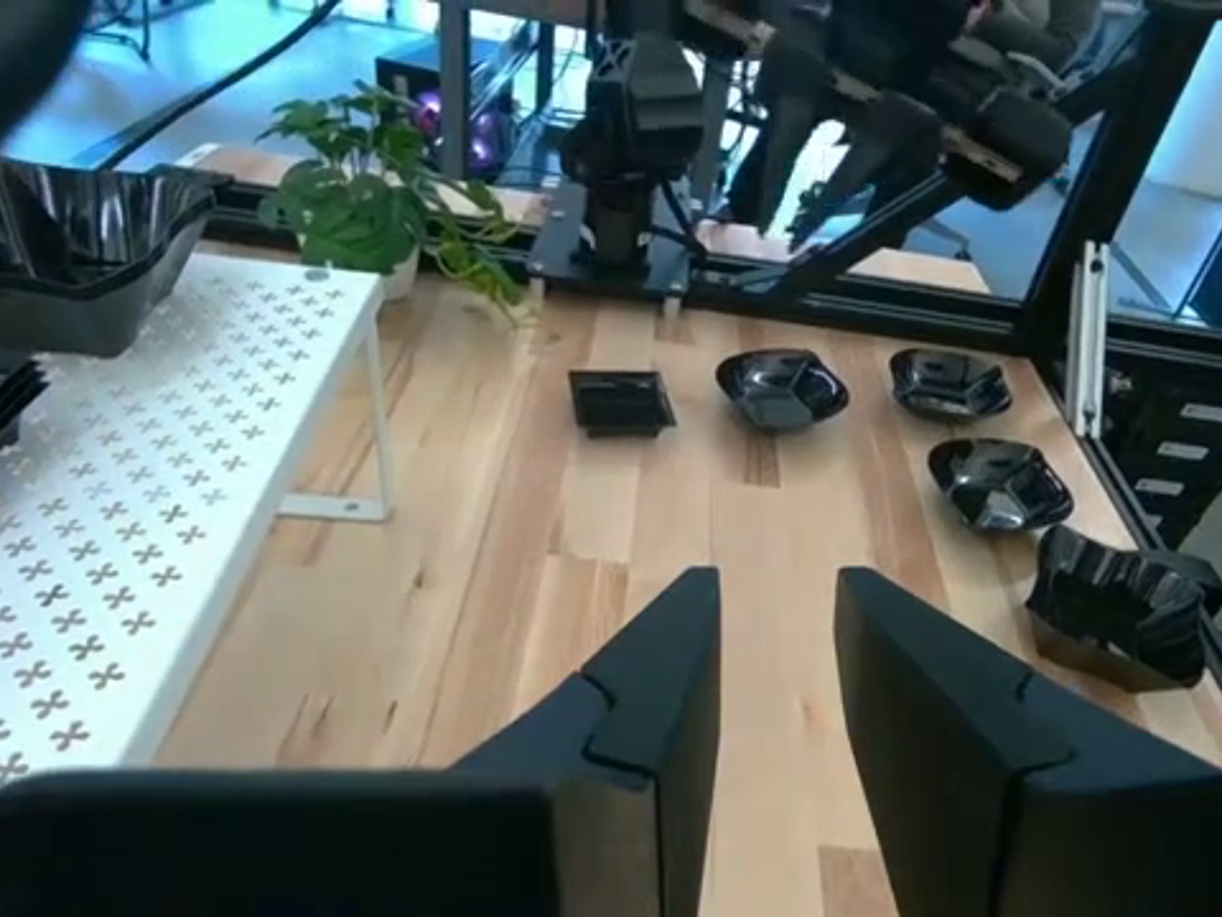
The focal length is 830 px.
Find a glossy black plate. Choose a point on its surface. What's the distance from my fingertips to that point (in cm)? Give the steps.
Where the fingertips would meet: pixel (784, 611), depth ≈ 11.0 cm
Glossy black plate: pixel (785, 390), depth ≈ 54.2 cm
Ahead = object depth − fingertip depth = 54.2 − 11.0 = 43.2 cm
Right of the fingertips ≈ 4.1 cm
Down from the fingertips ≈ -6.9 cm
Straight-line distance = √(ahead² + right² + down²) = √(43.2² + 4.1² + (-6.9)²) = 43.9 cm
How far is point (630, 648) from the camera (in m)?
0.08
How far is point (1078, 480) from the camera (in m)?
0.57
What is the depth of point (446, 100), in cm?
186.0
